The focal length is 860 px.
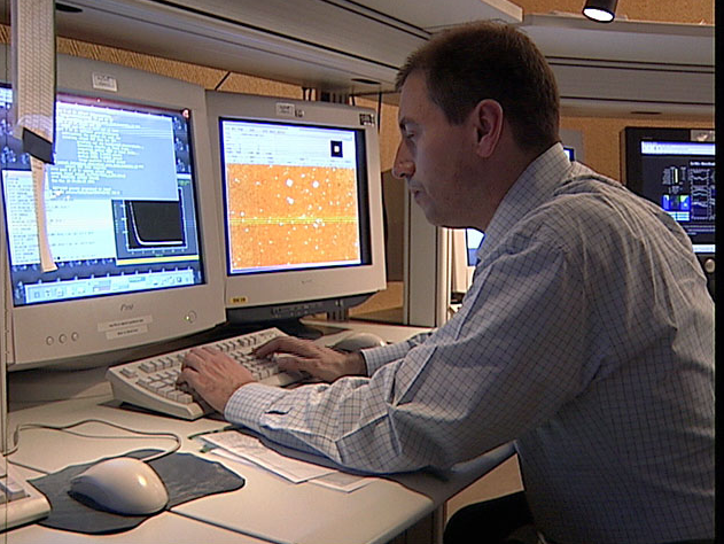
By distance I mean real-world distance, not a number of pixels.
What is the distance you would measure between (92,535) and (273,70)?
1181 millimetres

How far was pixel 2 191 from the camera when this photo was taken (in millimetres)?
1017

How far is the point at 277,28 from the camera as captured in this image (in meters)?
1.42

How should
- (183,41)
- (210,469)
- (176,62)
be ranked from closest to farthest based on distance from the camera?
(210,469) < (183,41) < (176,62)

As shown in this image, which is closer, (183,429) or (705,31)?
(183,429)

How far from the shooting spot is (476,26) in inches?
46.9

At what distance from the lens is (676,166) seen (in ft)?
7.67

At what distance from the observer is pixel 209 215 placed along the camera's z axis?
1.44m

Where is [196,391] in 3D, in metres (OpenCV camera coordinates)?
(-0.22, 0.16, 1.15)

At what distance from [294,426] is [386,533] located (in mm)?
253

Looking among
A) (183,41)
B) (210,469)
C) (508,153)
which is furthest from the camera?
(183,41)

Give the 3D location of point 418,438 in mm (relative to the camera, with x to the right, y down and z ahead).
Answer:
(60, 179, 921)

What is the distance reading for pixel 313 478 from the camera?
3.01 feet

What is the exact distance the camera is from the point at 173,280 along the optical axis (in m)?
1.35

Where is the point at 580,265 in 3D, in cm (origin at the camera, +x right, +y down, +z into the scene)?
(24, -1, 94)

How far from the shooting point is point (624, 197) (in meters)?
1.08

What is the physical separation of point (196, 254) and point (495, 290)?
626 mm

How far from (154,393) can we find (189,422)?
0.07 meters

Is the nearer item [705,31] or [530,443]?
[530,443]

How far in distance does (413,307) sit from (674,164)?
90 cm

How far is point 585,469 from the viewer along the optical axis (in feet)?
3.33

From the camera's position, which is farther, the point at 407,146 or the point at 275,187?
the point at 275,187

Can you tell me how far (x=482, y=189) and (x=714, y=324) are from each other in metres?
0.78
